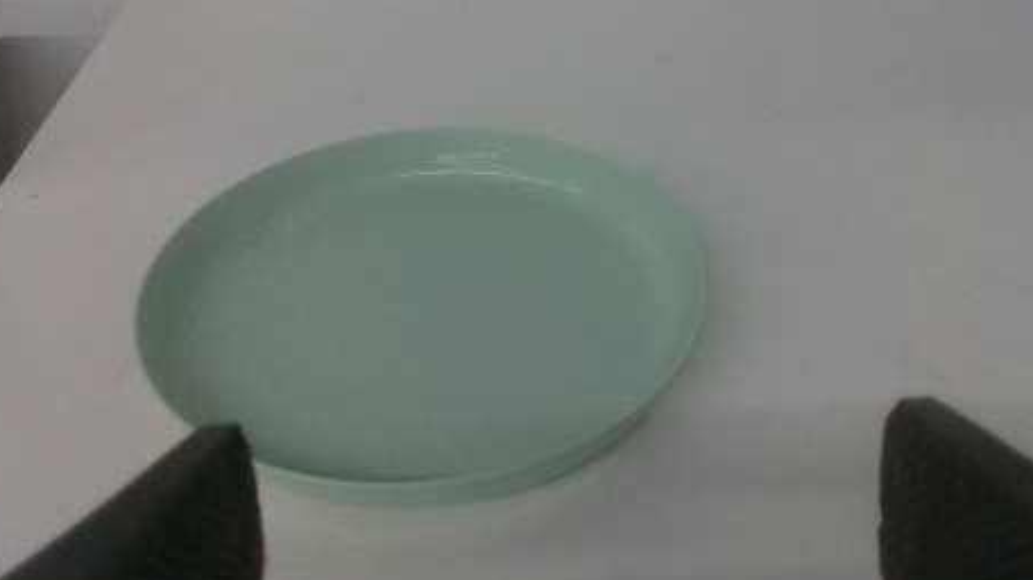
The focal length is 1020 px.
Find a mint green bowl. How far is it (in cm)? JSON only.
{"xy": [422, 302], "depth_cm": 34.7}
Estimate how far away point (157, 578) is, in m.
0.09
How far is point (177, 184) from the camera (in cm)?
41.9
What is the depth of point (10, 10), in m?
0.60
